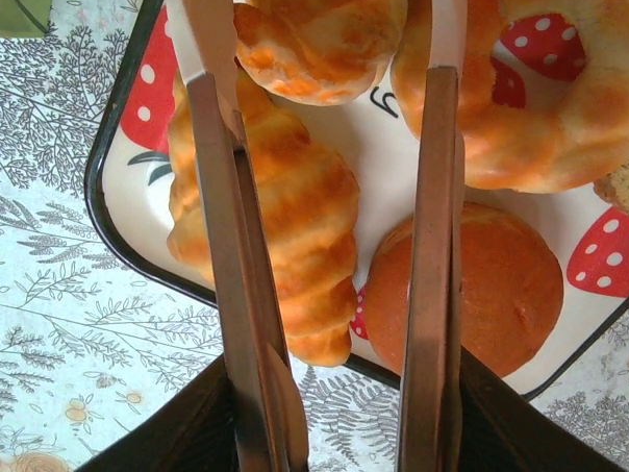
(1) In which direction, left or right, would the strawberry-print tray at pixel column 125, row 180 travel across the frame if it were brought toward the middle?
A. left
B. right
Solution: B
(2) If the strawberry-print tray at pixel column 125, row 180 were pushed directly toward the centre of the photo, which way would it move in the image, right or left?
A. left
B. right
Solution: B
